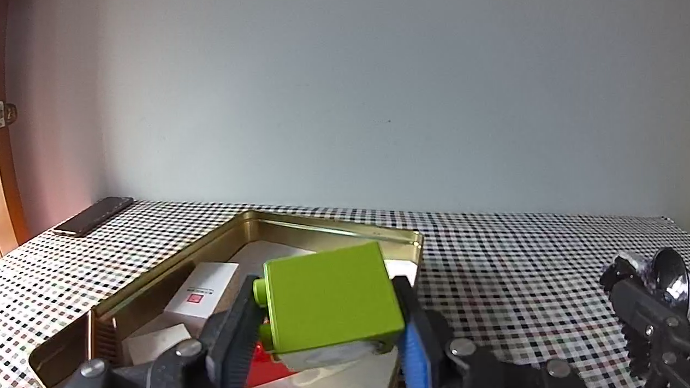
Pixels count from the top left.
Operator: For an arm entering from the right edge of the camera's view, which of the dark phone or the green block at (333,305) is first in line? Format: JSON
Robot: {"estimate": "the green block"}
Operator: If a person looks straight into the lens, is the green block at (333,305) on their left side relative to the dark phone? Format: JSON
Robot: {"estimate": "yes"}
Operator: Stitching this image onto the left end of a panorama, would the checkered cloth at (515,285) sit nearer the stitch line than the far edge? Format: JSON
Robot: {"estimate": "yes"}
